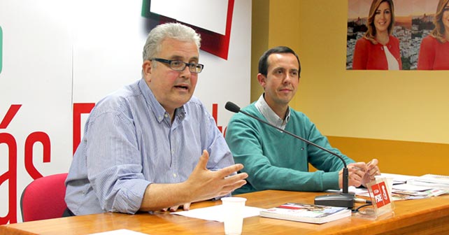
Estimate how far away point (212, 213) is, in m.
2.07
